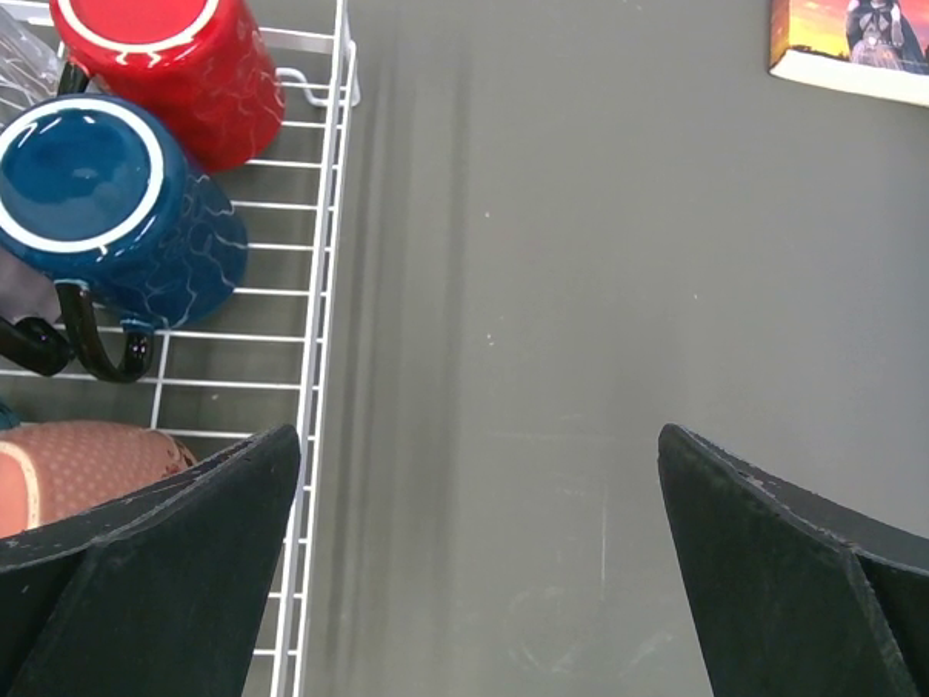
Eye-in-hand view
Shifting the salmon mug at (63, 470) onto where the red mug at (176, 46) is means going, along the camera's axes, 0.6 inches right, 7.1 inches up and 1.9 inches forward.
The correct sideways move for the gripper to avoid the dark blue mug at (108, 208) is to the right.
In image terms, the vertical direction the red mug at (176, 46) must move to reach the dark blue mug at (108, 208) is down.
